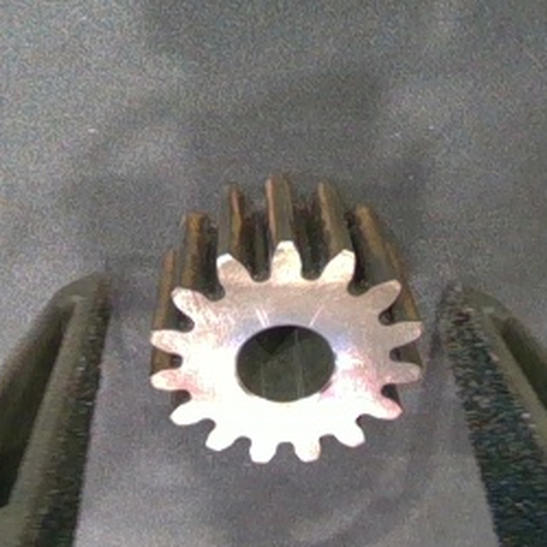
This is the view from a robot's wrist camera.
Before I do anything, I need to know how wide the small blunt-toothed gear is. Tell me briefly. -> The width across the small blunt-toothed gear works out to 3.8 cm.
How far into the scene is the small blunt-toothed gear, counting from the camera? Tell me briefly. -> The camera is separated from the small blunt-toothed gear by 10.2 cm.
